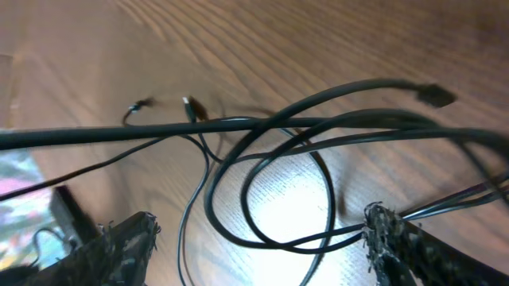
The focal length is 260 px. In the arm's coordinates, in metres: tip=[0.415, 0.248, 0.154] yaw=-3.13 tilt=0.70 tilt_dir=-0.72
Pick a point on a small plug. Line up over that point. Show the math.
Small plug: pixel (433, 94)
Going straight down, the gripper lands at: (347, 183)
Gap right in the image ≈ 0.065 m
Gap up in the image ≈ 0.072 m
Image right, in the arm's axes = (cos(yaw), sin(yaw)) = (cos(-3.13), sin(-3.13)) = (-1.000, -0.012)
Image up, in the arm's axes = (-sin(yaw), cos(yaw)) = (0.012, -1.000)
Move = gap right · image right + gap up · image up = 0.065 · (-1.000, -0.012) + 0.072 · (0.012, -1.000) = (-0.064, -0.073) m
Goal = tip + move = (0.415, 0.248) + (-0.064, -0.073) = (0.351, 0.175) m
Distance to move = √((-0.064)² + (-0.073)²) = 0.097 m
Lined up already (within 0.02 m)? 0.097 ≥ 0.02, so no
